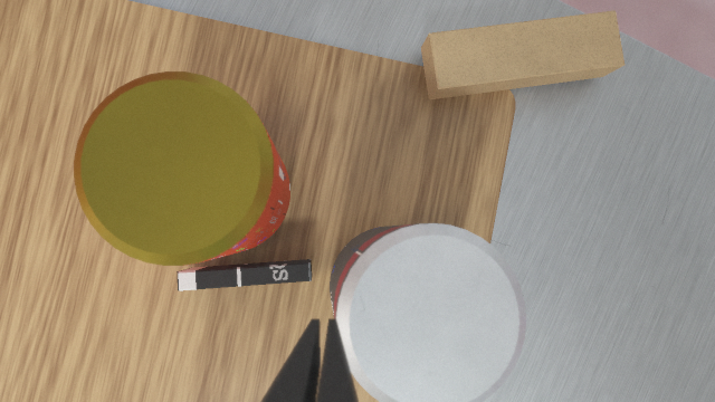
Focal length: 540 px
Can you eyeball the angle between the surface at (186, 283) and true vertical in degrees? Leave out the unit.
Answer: 88
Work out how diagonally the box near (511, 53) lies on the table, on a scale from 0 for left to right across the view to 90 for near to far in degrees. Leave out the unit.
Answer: 8
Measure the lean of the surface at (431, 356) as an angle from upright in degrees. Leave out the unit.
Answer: 90
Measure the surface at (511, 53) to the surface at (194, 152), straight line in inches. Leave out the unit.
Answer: 7.3
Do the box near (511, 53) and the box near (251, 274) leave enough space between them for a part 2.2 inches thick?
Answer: Yes
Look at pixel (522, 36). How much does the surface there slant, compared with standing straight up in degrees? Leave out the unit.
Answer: 90
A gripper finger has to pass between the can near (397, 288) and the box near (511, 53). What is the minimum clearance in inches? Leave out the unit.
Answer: 2.9
